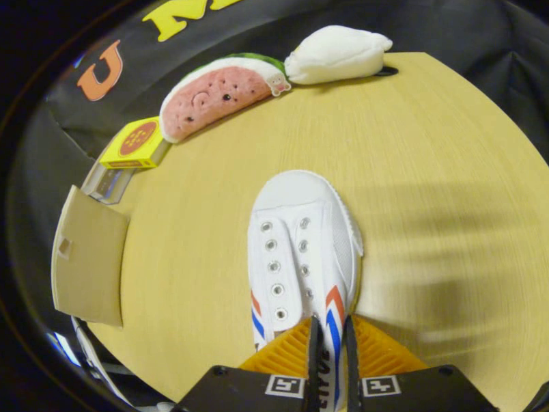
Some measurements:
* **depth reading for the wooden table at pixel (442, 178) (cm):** 15.2
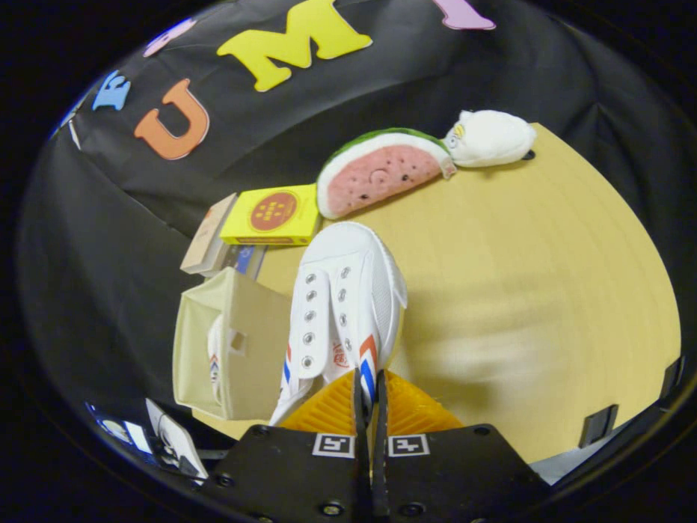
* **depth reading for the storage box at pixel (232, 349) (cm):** 29.1
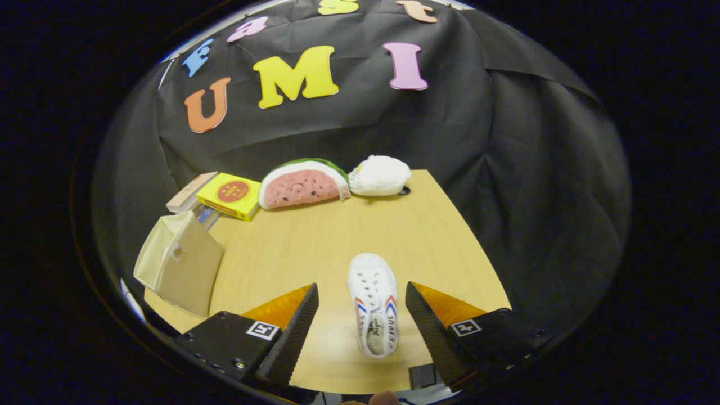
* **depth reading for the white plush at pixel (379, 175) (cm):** 50.4
